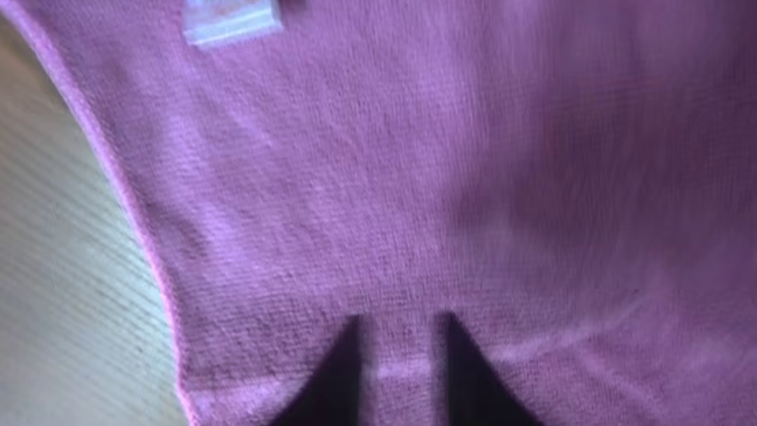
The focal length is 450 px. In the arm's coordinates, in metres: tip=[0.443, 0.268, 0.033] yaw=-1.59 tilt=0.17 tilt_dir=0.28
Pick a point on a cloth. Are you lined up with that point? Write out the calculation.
Cloth: pixel (518, 144)
Where the gripper would land: (404, 266)
Offset right in the picture ≈ 0.030 m
Offset up in the picture ≈ 0.037 m
Picture right, in the arm's axes = (cos(yaw), sin(yaw)) = (cos(-1.59), sin(-1.59)) = (-0.019, -1.000)
Picture up, in the arm's axes = (-sin(yaw), cos(yaw)) = (1.000, -0.019)
Move = offset right × picture right + offset up × picture up = 0.030 × (-0.019, -1.000) + 0.037 × (1.000, -0.019) = (0.036, -0.031) m
New position = tip + move = (0.443, 0.268) + (0.036, -0.031) = (0.479, 0.237) m
Length of the move = √(0.036² + (-0.031)²) = 0.048 m
Lined up (within 0.02 m)? 0.048 ≥ 0.02, so no
